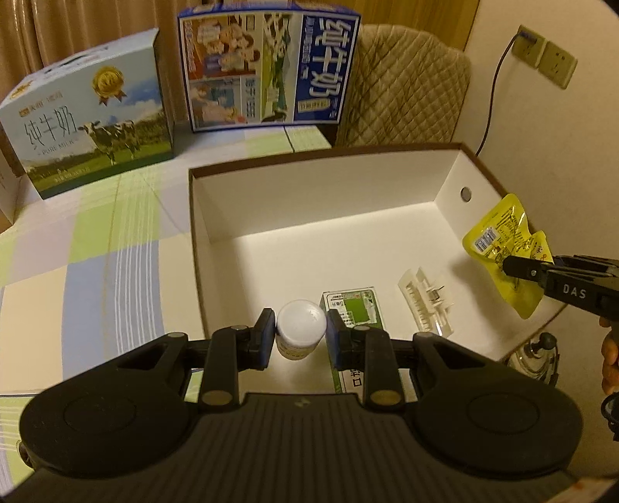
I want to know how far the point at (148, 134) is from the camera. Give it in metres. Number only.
0.369
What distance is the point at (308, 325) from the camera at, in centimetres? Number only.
13.6
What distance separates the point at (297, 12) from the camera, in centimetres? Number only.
32.2
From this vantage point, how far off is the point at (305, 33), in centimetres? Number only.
35.3
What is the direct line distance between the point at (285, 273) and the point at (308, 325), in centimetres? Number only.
19.1
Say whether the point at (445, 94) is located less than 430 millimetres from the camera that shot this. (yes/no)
no
